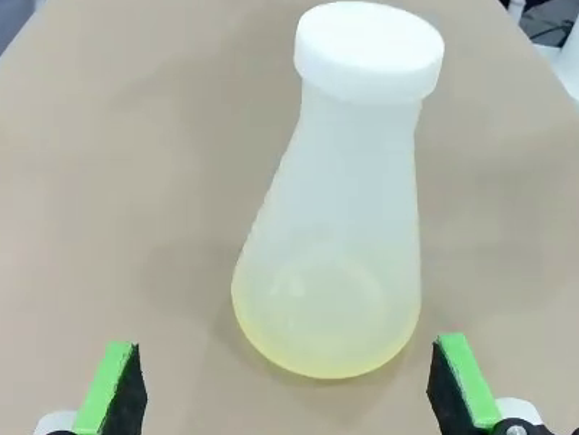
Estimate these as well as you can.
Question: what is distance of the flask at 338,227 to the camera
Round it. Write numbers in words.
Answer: nineteen centimetres

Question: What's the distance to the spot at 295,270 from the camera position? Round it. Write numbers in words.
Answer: twenty-one centimetres

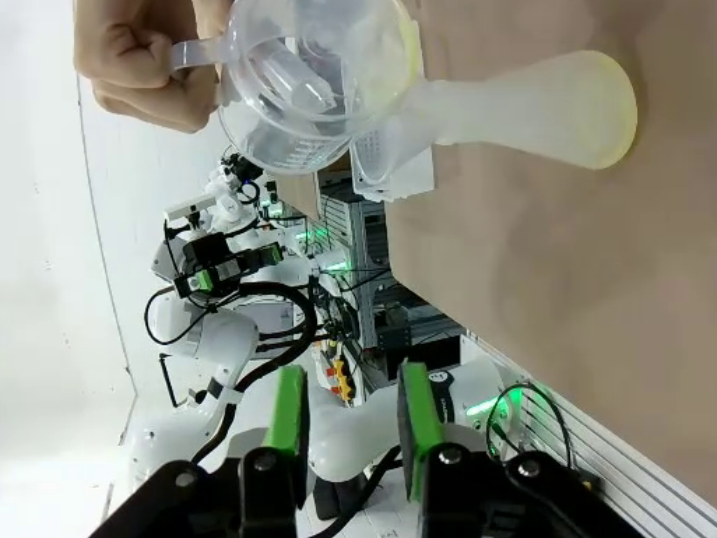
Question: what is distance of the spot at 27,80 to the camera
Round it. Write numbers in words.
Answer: three hundred thirty centimetres

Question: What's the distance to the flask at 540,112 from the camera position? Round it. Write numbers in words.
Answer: thirty-five centimetres

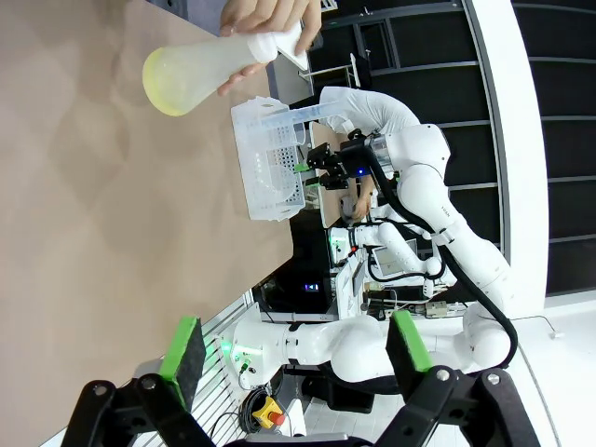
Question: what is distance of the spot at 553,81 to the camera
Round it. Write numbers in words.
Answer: three hundred thirty-four centimetres

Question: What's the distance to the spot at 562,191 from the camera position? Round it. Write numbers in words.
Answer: three hundred sixty-nine centimetres

